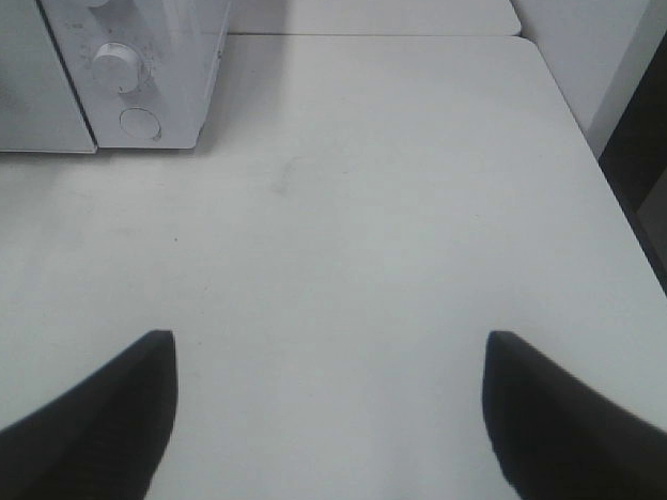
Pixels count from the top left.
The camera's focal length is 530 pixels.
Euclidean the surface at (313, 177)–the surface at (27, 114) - 26.4 cm
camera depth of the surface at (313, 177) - 50.9 cm
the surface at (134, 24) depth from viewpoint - 41.3 cm
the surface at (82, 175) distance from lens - 50.8 cm
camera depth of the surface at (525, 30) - 71.0 cm
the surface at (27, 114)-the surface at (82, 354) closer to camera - The surface at (82, 354)
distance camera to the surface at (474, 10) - 72.5 cm
